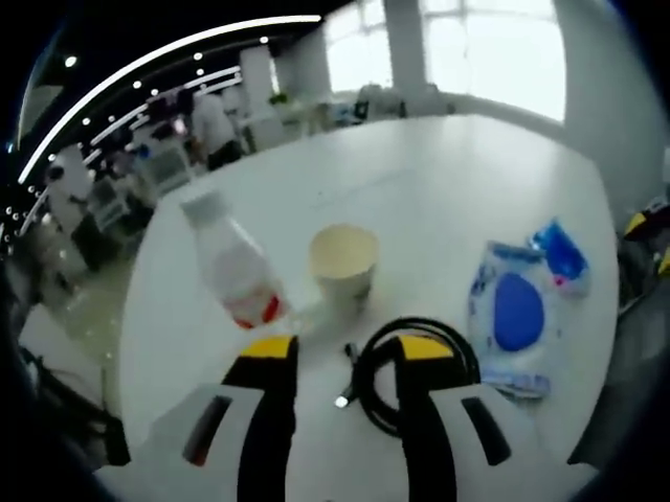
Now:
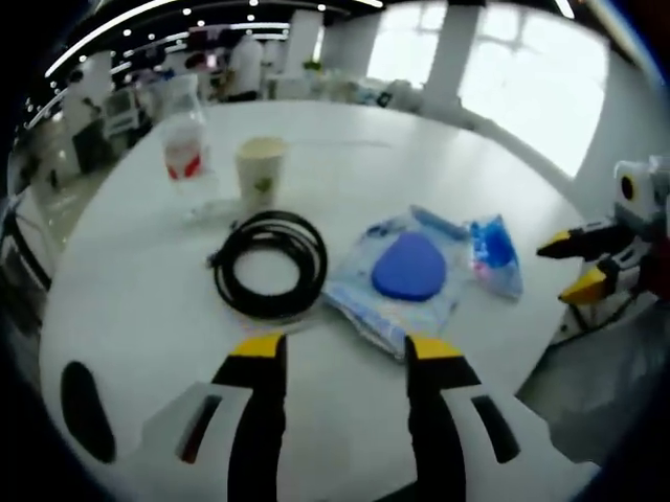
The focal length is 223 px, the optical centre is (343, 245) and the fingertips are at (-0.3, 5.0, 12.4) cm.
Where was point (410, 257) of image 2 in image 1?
[513, 301]
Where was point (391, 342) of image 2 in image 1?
[537, 389]
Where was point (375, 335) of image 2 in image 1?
[526, 391]
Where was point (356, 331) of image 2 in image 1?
[513, 396]
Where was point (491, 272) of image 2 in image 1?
[571, 283]
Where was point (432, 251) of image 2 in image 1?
[525, 285]
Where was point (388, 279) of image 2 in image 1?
[509, 334]
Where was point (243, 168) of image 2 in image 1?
[335, 287]
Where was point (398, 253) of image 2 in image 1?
[503, 302]
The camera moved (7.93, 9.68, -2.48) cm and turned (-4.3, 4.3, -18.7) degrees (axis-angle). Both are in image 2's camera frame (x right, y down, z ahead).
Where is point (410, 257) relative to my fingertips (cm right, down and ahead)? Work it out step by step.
Match in image 1: (513, 301)
Lens distortion: too large to triangulate
Depth by eye ~ 23.7 cm
Right of the camera ~ 7.4 cm
Down from the camera ~ 1.3 cm
Offset = (right, down, depth) - fingertips = (7.4, 1.3, 23.7) - (-0.3, 5.0, 12.4) = (7.7, -3.7, 11.3) cm
Between the fingers? no
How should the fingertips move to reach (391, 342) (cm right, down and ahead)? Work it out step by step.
Match in image 1: (537, 389)
Lens distortion: too large to triangulate
Depth by eye ~ 15.7 cm
Right of the camera ~ 3.7 cm
Down from the camera ~ 7.5 cm
Offset = (right, down, depth) - fingertips = (3.7, 7.5, 15.7) - (-0.3, 5.0, 12.4) = (4.0, 2.5, 3.3) cm
Between the fingers? no
